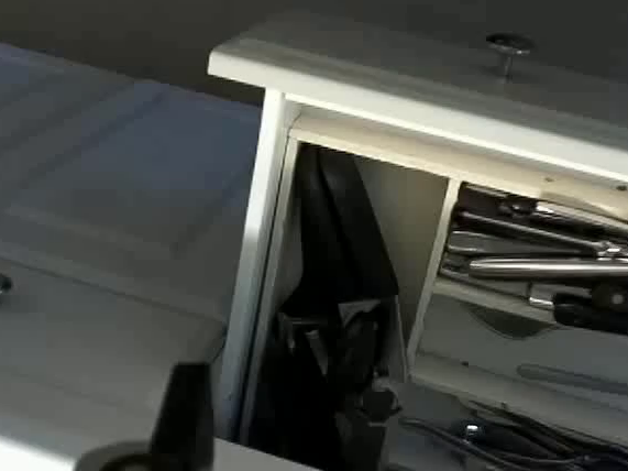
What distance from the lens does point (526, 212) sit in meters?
0.509

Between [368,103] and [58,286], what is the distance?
0.341 meters

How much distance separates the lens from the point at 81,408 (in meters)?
0.515

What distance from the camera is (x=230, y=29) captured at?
4.203 feet

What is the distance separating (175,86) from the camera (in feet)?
4.251

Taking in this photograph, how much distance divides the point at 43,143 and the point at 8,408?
0.514 metres

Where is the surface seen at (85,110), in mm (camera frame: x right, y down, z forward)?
(-309, -167, 1090)

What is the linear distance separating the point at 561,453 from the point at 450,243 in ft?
0.610

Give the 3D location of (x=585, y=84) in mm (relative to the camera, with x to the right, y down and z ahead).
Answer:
(175, -97, 538)

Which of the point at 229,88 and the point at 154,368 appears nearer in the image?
the point at 154,368

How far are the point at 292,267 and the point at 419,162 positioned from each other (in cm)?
13.1

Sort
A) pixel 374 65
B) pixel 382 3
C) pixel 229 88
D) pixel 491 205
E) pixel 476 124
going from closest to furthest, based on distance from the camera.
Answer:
pixel 476 124 → pixel 374 65 → pixel 491 205 → pixel 382 3 → pixel 229 88

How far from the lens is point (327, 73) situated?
1.492ft

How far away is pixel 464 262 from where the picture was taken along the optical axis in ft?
1.754

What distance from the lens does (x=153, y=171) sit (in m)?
0.936

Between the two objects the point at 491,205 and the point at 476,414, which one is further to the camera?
the point at 476,414

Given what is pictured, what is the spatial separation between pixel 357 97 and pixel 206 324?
10.88 inches

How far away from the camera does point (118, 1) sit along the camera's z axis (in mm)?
1306

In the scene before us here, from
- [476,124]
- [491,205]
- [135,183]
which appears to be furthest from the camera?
[135,183]

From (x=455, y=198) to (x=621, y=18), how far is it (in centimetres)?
78.1

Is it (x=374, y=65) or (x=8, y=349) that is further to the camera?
(x=8, y=349)

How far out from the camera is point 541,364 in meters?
0.572

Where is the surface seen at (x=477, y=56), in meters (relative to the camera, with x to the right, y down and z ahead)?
(0.108, -0.118, 0.549)
